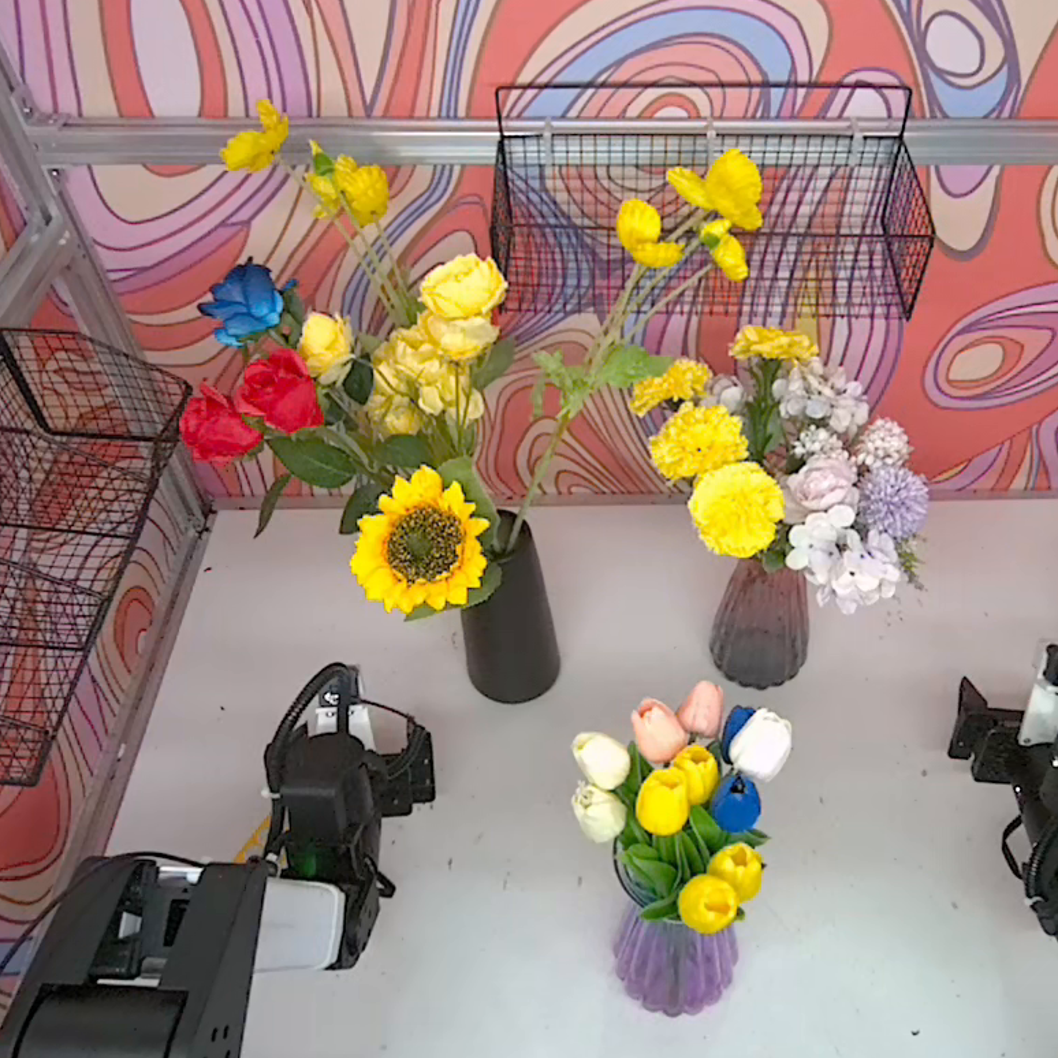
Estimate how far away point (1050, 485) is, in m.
1.26
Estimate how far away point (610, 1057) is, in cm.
82.9
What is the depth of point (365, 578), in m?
0.66
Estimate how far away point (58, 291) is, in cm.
98.7
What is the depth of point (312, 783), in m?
0.71
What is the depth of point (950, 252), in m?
1.03
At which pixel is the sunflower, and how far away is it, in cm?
(423, 546), 66.9 cm
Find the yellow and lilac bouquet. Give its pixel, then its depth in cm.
(775, 447), 91.9 cm
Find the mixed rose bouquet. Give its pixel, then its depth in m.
(397, 369), 0.764 m
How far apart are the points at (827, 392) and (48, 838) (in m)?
0.85
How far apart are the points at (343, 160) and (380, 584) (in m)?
0.38
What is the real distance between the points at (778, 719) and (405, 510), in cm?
28.4
